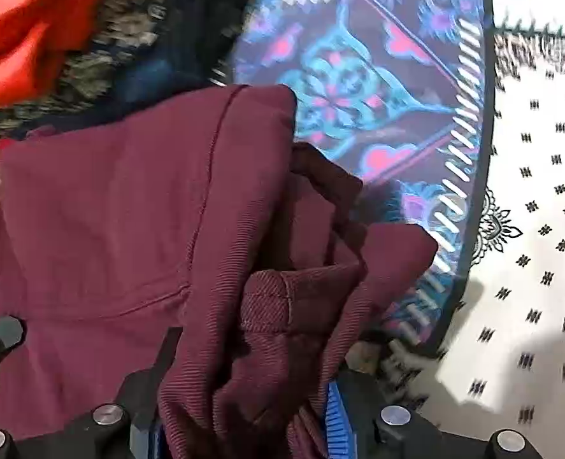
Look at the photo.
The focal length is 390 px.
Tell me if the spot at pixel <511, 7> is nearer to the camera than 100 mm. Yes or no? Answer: no
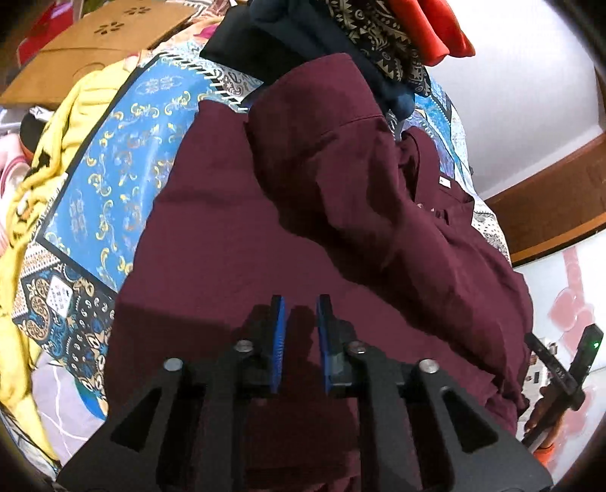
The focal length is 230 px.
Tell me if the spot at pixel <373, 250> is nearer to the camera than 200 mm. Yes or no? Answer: yes
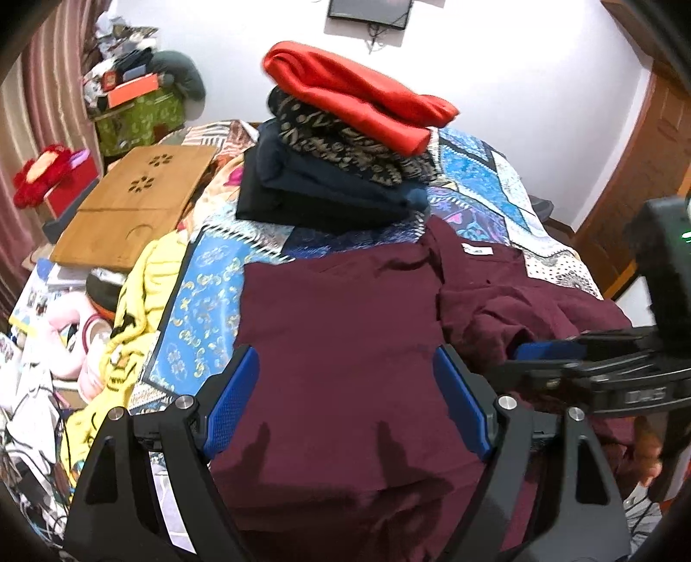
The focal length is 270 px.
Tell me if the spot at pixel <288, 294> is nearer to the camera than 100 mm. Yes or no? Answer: no
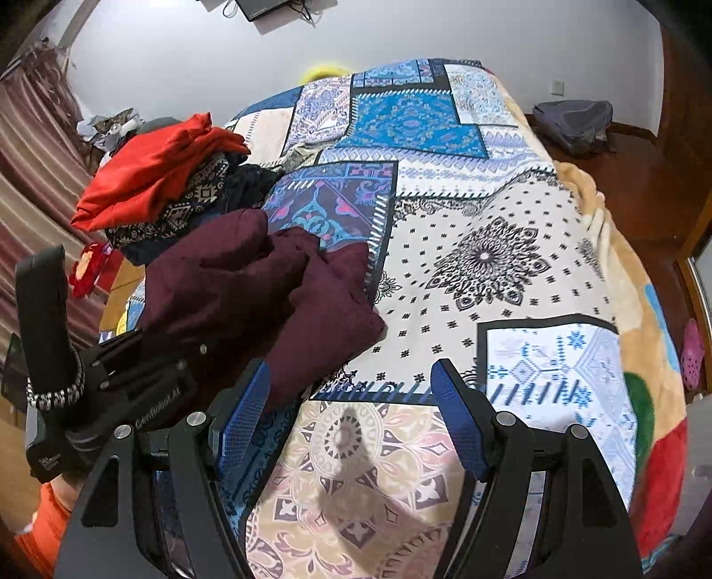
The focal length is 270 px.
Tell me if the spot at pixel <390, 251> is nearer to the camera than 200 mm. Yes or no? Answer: no
